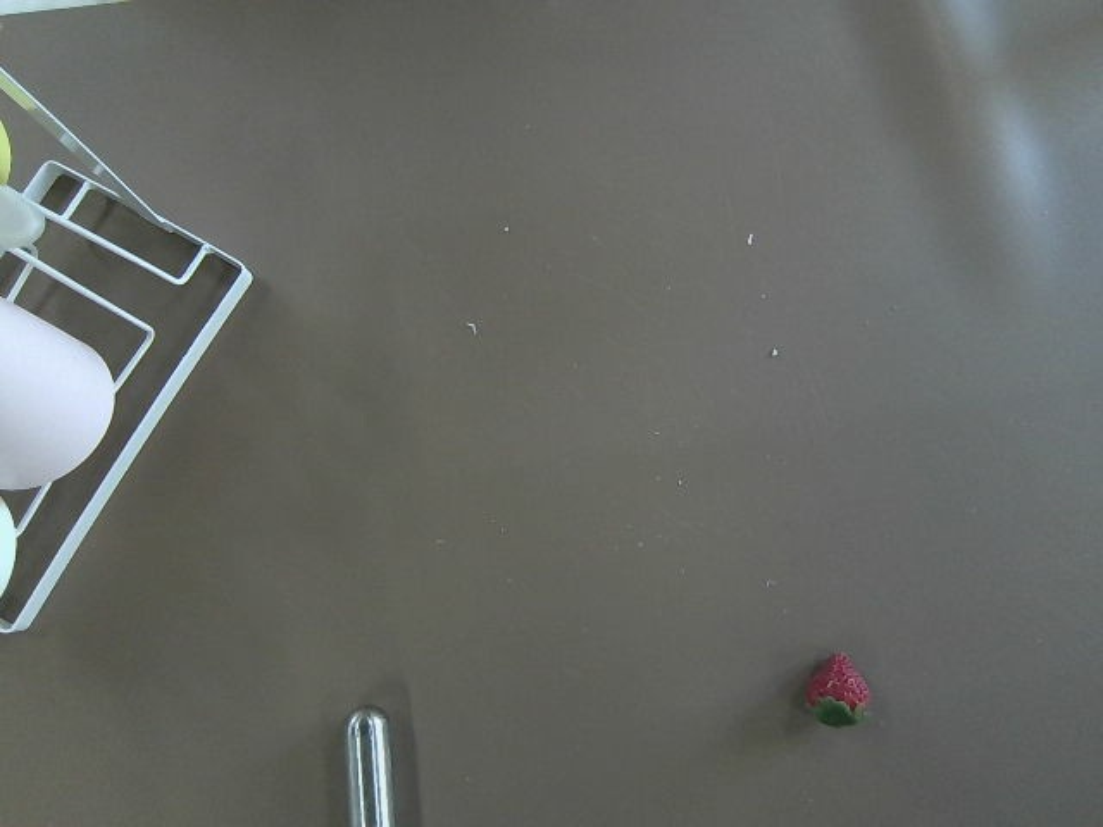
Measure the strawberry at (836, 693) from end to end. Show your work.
Real span ≈ 3.2 cm
Edges: (812, 710), (862, 677)
Span in pixels = √((862 - 812)² + (710 - 677)²) = 60 px
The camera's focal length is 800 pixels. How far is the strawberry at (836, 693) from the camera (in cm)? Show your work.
Depth = focal length · real span / span in pixels = 800 · 3.2 / 60 = 42.7 cm
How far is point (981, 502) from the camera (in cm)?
46.5
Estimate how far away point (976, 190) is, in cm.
49.8
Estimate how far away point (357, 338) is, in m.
0.456
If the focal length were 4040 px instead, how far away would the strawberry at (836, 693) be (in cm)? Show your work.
Depth = focal length · real span / span in pixels = 4040 · 3.2 / 60 = 215.5 cm
